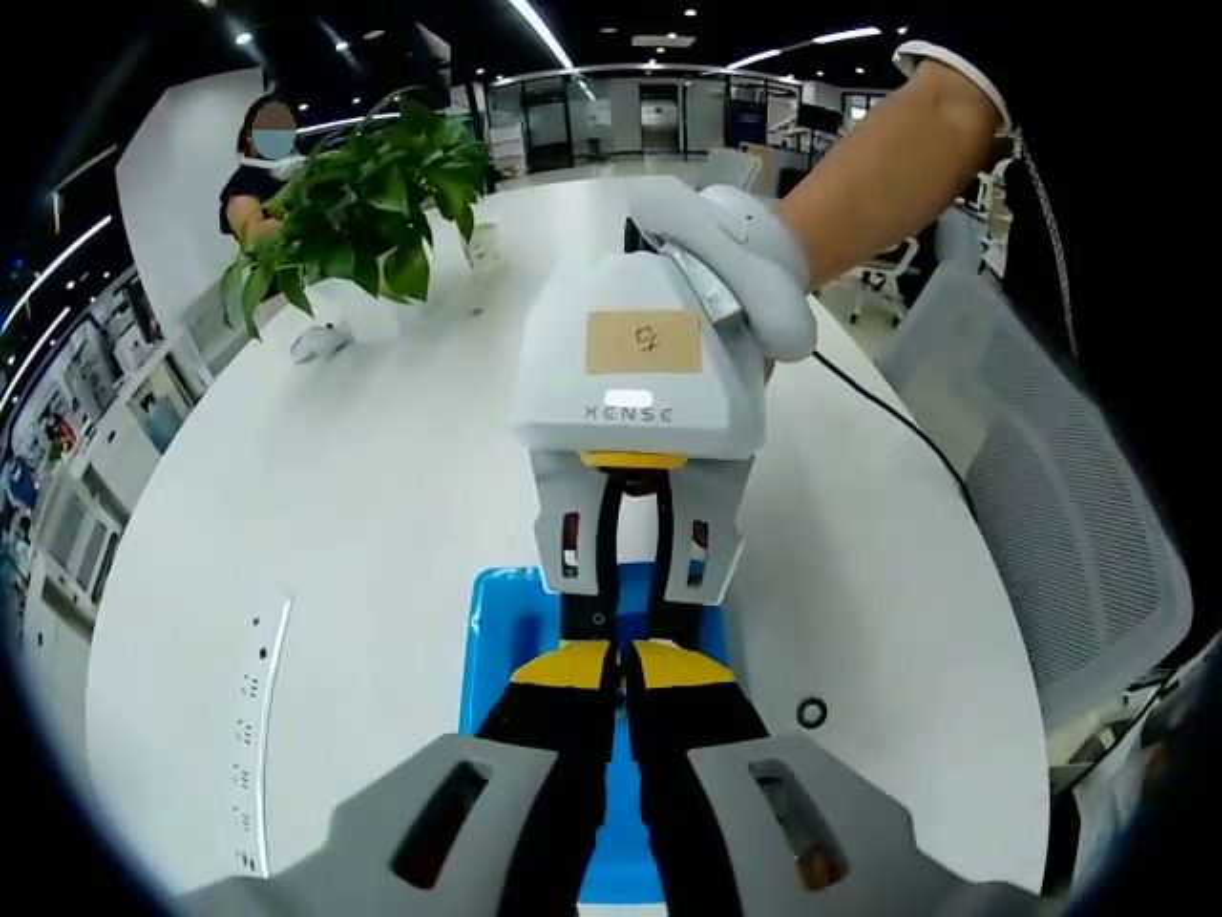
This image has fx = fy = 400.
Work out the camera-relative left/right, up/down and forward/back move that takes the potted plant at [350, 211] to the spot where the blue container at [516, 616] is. right: 9.2 inches / down: 14.2 inches / back: 3.3 inches
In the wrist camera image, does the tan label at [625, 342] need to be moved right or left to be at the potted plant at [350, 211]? left
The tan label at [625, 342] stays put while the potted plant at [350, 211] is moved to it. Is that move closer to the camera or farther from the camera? closer
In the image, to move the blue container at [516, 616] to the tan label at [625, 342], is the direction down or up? up
